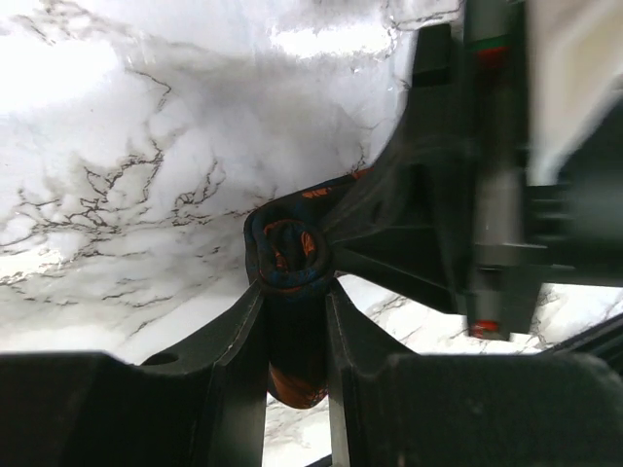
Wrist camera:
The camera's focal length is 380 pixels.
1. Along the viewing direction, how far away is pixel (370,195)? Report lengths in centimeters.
About 13.7 cm
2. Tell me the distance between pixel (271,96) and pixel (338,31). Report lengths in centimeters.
About 4.5 cm
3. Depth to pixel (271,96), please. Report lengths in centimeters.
About 17.6 cm
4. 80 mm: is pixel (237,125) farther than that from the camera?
Yes
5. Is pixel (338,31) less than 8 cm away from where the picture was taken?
No
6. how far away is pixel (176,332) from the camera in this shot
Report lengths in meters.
About 0.193 m
